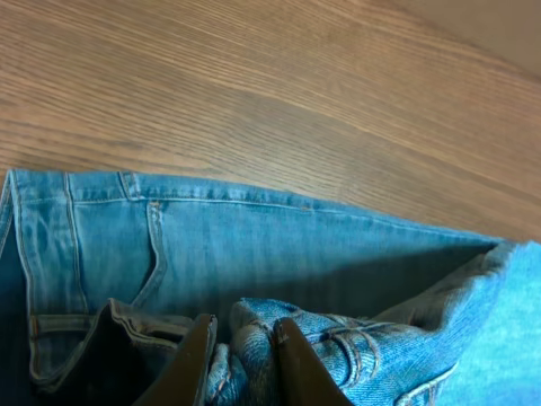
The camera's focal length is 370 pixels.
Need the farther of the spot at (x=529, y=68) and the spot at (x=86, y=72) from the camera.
the spot at (x=529, y=68)
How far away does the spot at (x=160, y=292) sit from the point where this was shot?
about 12 in
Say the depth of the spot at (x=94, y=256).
about 11 in
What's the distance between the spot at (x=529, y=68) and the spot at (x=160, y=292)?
about 20 in
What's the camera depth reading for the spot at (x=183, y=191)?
about 12 in
